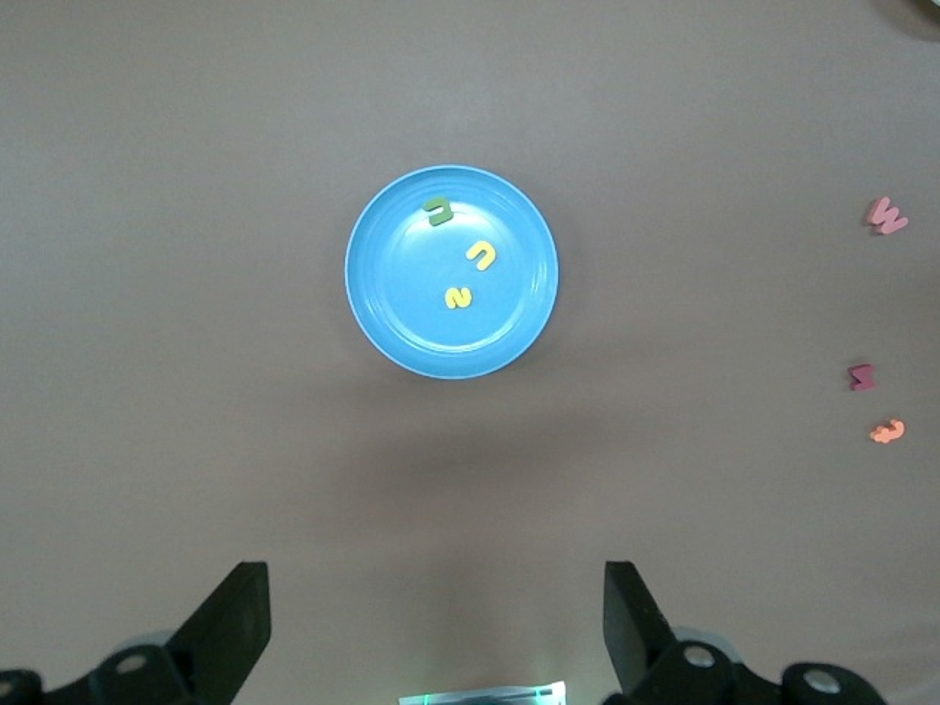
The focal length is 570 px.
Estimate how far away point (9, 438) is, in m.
0.59
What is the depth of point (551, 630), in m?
0.64
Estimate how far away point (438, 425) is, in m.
0.58
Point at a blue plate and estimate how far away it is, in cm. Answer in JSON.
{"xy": [451, 312], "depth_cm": 55.2}
